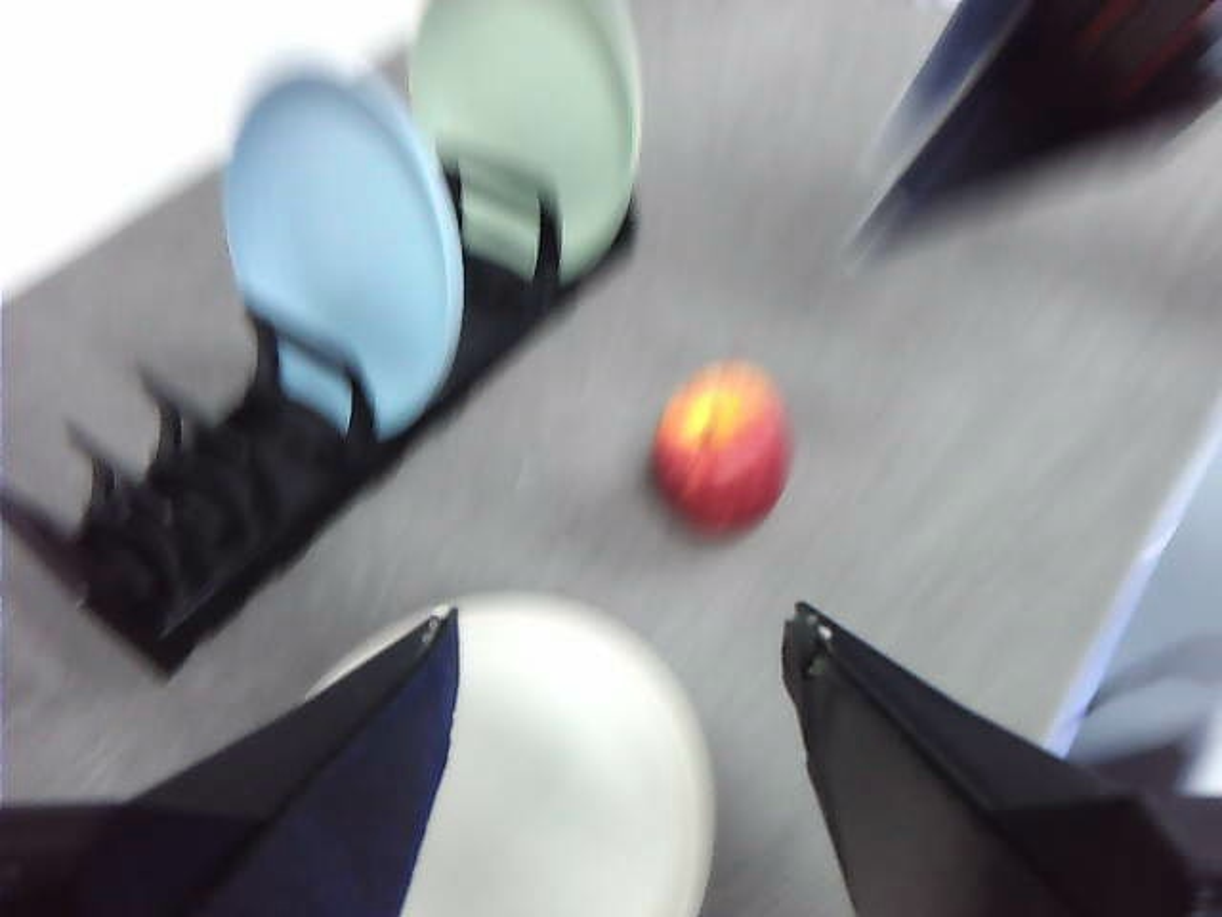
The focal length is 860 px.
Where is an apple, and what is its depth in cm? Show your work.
Pixel: (722, 446)
Edges: (652, 448), (789, 448)
Apparent span = 789 - 652 = 137 px
Real span ≈ 7.0 cm
Depth = focal length × real span / apparent span = 860 × 7.0 / 137 = 43.9 cm
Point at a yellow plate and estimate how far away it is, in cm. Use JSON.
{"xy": [573, 765], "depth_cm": 40.0}
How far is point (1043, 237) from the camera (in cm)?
57.7
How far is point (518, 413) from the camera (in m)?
0.544
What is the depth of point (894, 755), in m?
0.094
